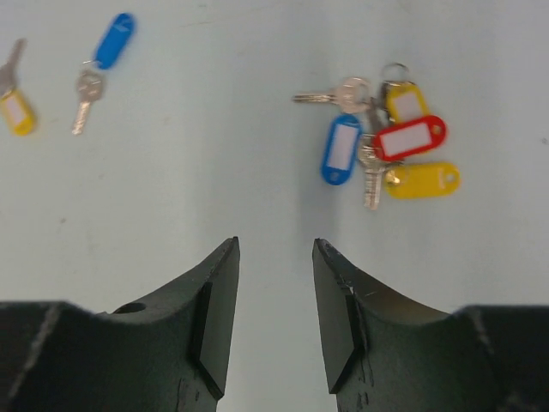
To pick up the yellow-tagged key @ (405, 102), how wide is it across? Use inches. approx. 0.9in
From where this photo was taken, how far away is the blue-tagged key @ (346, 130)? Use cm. approx. 23.4cm
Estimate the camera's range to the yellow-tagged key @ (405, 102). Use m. approx. 0.224m
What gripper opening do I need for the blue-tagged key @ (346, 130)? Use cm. approx. 2.2cm
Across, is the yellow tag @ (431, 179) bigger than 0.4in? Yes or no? yes
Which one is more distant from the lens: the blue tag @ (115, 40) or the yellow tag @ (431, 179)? the blue tag
